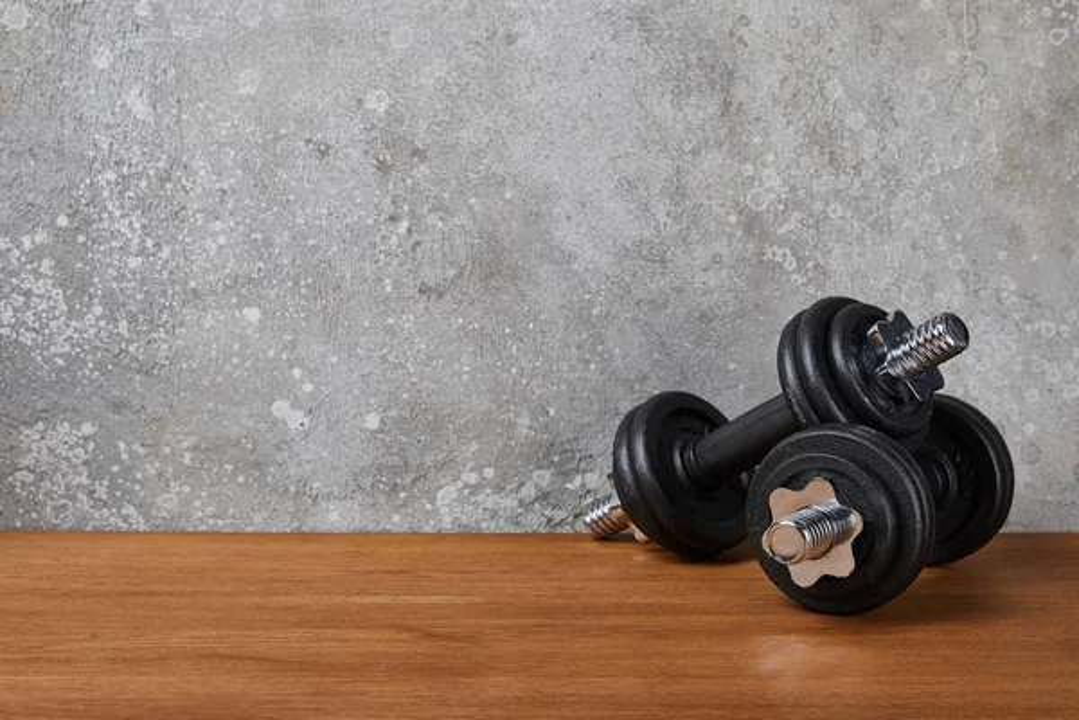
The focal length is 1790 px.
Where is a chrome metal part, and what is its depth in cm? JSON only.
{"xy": [811, 533], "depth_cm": 128.3}
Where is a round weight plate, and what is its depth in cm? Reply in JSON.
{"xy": [860, 490], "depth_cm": 131.9}
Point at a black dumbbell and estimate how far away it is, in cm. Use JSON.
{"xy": [815, 387], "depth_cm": 140.4}
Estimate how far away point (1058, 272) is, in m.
1.765
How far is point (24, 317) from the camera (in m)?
1.715
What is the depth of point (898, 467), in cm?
130.2
